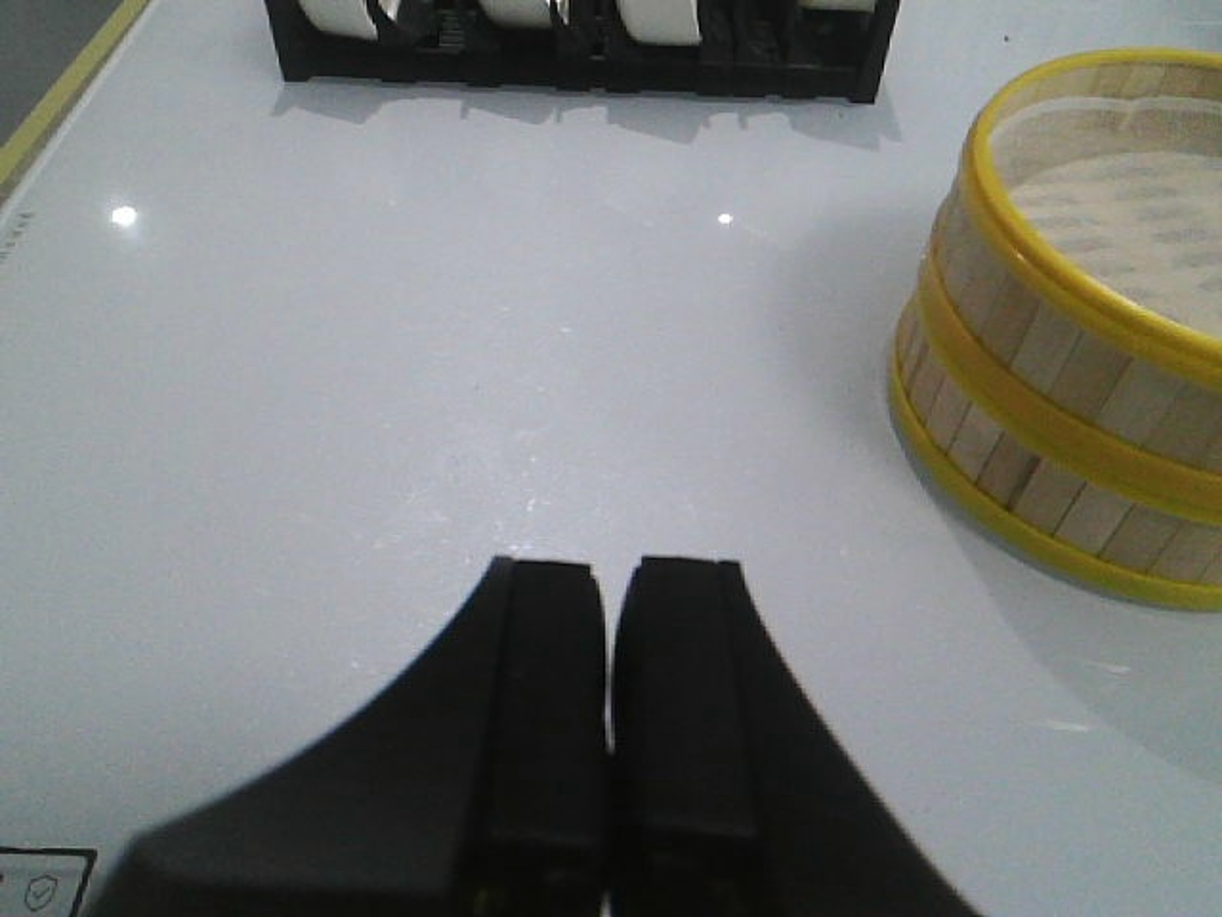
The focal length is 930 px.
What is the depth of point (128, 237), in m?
0.52
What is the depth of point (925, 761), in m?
0.34
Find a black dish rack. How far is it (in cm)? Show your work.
Pixel: (783, 48)
Opposite edges: (277, 51), (886, 51)
Size in the image = 886 - 277 = 609 px
Real size ~ 40.1 cm
Depth = focal length * real size / size in the image = 930 * 40.1 / 609 = 61.2 cm
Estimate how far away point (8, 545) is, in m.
0.39
